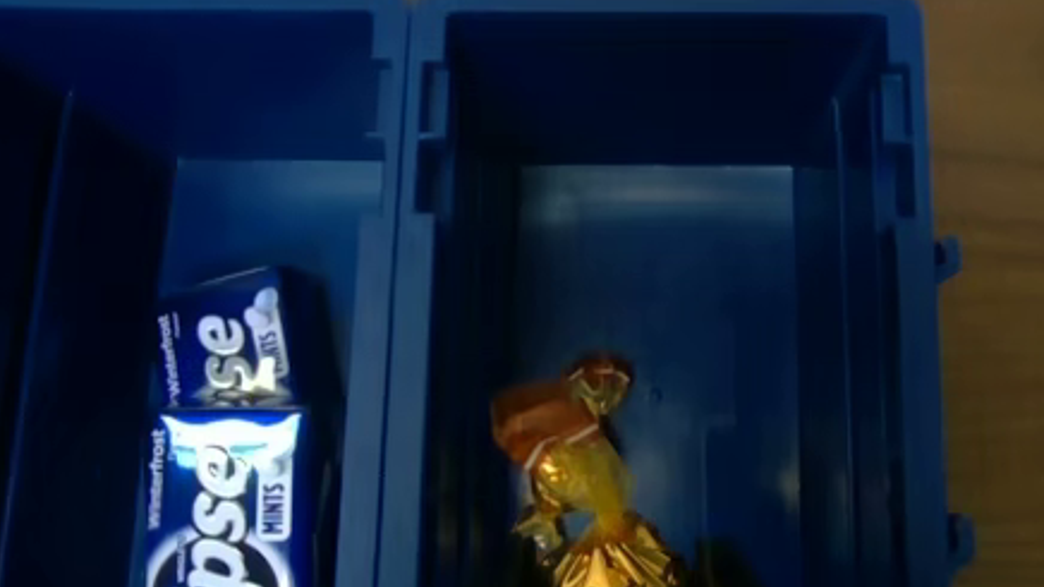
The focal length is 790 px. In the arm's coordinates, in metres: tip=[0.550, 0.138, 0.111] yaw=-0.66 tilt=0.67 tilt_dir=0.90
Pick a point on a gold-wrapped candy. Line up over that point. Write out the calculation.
Gold-wrapped candy: pixel (587, 557)
Spot straight below the gripper: (635, 540)
Gap right in the picture ≈ -0.005 m
Gap up in the picture ≈ 0.000 m
Picture right, in the arm's axes = (cos(yaw), sin(yaw)) = (cos(-0.66), sin(-0.66)) = (0.790, -0.613)
Picture up, in the arm's axes = (-sin(yaw), cos(yaw)) = (0.613, 0.790)
Move = gap right × picture right + gap up × picture up = -0.005 × (0.790, -0.613) + 0.000 × (0.613, 0.790) = (-0.004, 0.003) m
New position = tip + move = (0.550, 0.138) + (-0.004, 0.003) = (0.546, 0.141) m
Length of the move = √((-0.004)² + 0.003²) = 0.005 m
Lined up to begin with (within 0.02 m)? 0.005 < 0.02, so yes
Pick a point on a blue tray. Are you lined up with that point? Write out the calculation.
Blue tray: pixel (410, 221)
Spot straight below the gripper: (635, 540)
Gap right in the picture ≈ -0.043 m
Gap up in the picture ≈ 0.052 m
Picture right, in the arm's axes = (cos(yaw), sin(yaw)) = (cos(-0.66), sin(-0.66)) = (0.790, -0.613)
Picture up, in the arm's axes = (-sin(yaw), cos(yaw)) = (0.613, 0.790)
Move = gap right × picture right + gap up × picture up = -0.043 × (0.790, -0.613) + 0.052 × (0.613, 0.790) = (-0.002, 0.067) m
New position = tip + move = (0.550, 0.138) + (-0.002, 0.067) = (0.548, 0.205) m
Length of the move = √((-0.002)² + 0.067²) = 0.067 m
Lined up (within 0.02 m)? 0.067 ≥ 0.02, so no
